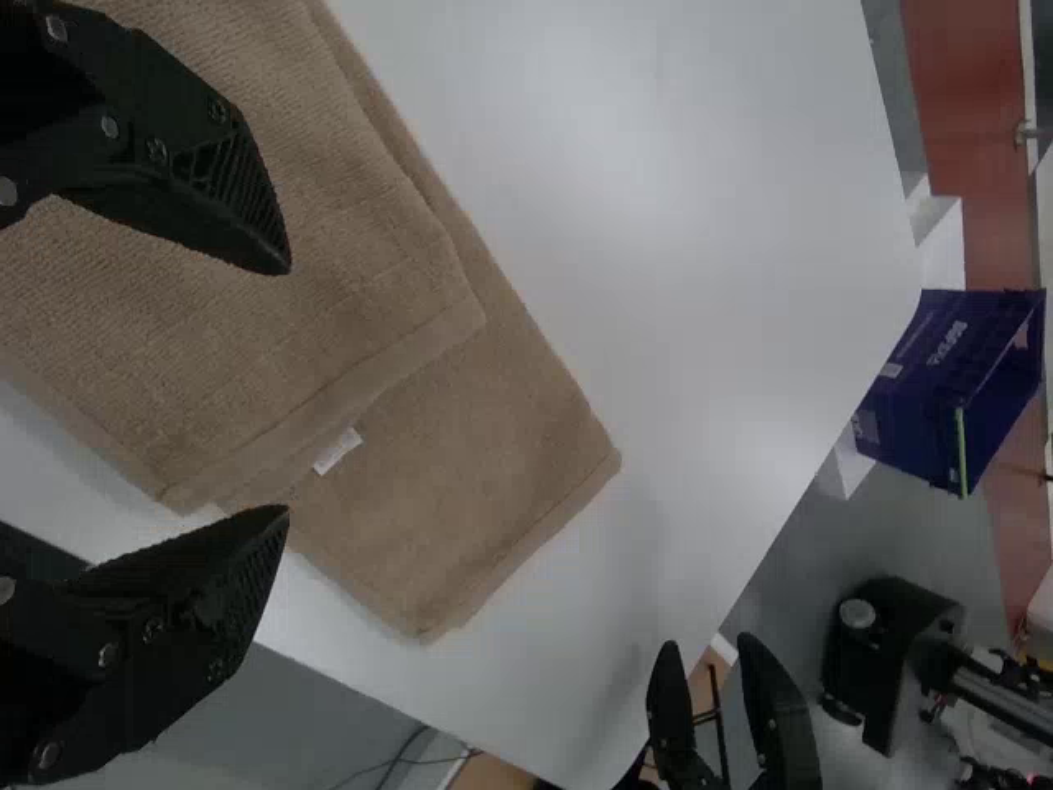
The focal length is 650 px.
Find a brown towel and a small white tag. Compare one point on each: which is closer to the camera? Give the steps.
Brown towel: pixel (194, 369), depth ≈ 26.1 cm
Small white tag: pixel (349, 440), depth ≈ 31.4 cm
Depths: 26.1 < 31.4
Closer to the camera: brown towel
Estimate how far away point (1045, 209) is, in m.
3.216
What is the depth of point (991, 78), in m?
2.540
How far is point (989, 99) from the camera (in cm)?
257.8
